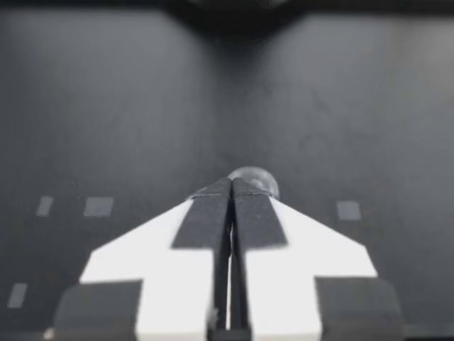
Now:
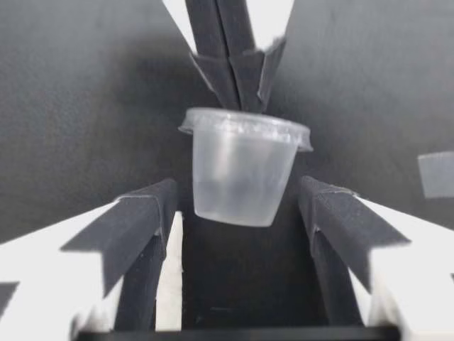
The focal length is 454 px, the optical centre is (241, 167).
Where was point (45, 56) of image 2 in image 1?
[172, 158]
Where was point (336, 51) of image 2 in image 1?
[301, 162]
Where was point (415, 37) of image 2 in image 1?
[336, 158]
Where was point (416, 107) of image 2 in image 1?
[335, 186]
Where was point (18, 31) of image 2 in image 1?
[159, 147]
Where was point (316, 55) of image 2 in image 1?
[292, 163]
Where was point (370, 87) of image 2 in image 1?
[315, 177]
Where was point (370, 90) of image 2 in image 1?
[315, 178]
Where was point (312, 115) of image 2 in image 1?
[289, 187]
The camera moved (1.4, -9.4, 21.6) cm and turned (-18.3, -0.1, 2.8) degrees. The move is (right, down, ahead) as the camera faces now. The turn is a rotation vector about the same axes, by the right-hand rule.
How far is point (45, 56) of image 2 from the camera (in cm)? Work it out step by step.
Same point in image 1: (172, 158)
Lens distortion: small
Corrected for the turn = (172, 158) rotated by (18.3, 0.1, -2.8) degrees = (165, 11)
Parallax in x = 165 - 45 = 120 px
Pixels from centre = 165 - 241 = -76 px
Depth = (focal length × move right - pixels from centre × move ahead) / parallax = (454 × 1.4 - (-76) × 21.6) / 120 = (635.6 - (-1641.6)) / 120 = 2277.2 / 120 = 19.0 cm
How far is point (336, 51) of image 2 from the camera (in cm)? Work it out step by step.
Same point in image 1: (301, 162)
Lens distortion: small
Corrected for the turn = (301, 162) rotated by (18.3, 0.1, -2.8) degrees = (301, 8)
Parallax in y = 8 - 51 = -43 px
Pixels from centre = 8 - 167 = -159 px
Depth = (focal length × move down - pixels from centre × move ahead) / parallax = (454 × (-9.4) - (-159) × 21.6) / (-43) = (-4267.6 - (-3434.4)) / (-43) = -833.2 / (-43) = 19.4 cm
